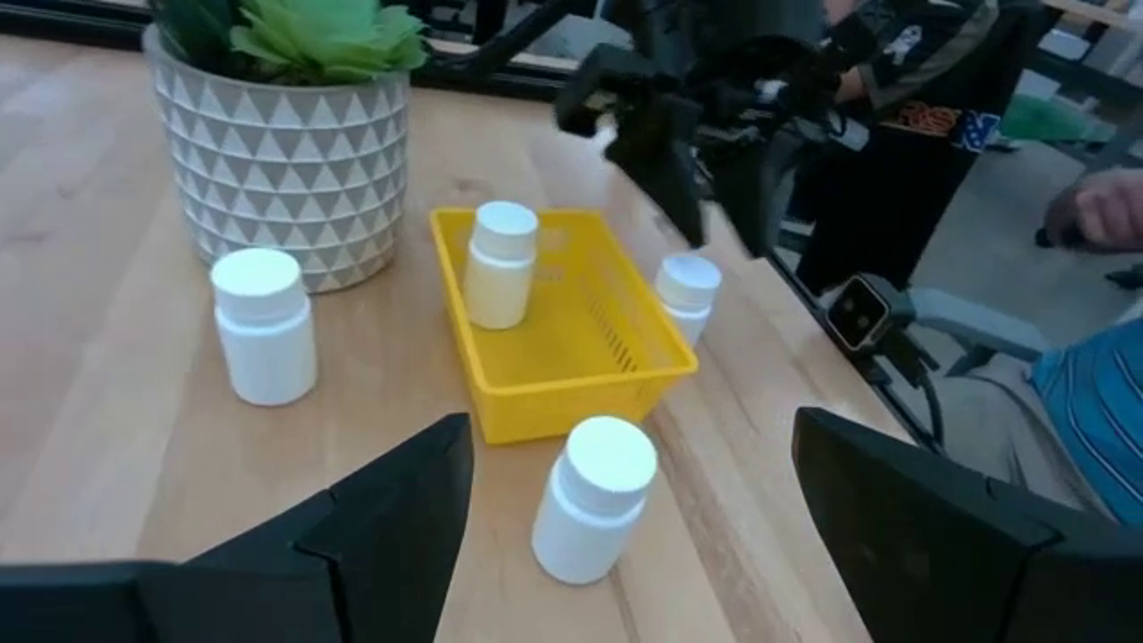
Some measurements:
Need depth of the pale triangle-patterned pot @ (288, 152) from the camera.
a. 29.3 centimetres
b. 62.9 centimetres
a. 29.3 centimetres
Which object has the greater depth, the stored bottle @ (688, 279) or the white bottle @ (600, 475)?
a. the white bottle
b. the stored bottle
b. the stored bottle
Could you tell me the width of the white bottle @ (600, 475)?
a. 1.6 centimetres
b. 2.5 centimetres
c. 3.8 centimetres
c. 3.8 centimetres
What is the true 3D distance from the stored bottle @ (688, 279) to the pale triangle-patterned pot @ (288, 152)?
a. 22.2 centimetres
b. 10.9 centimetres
a. 22.2 centimetres
